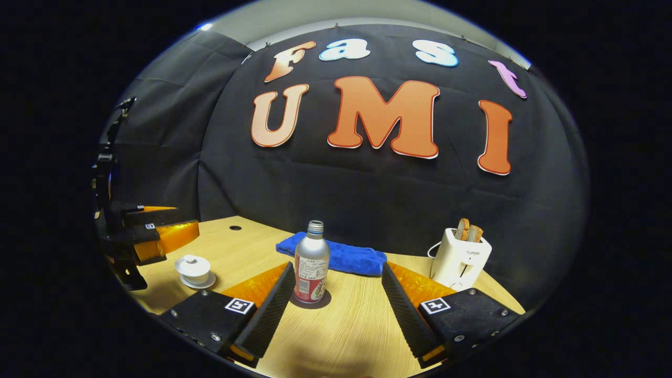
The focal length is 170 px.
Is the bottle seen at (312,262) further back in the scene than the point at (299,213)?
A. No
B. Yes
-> A. No
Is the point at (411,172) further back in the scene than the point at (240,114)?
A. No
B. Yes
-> A. No
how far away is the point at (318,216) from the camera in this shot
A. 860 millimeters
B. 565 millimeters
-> B. 565 millimeters
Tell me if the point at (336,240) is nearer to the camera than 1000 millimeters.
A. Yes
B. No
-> A. Yes
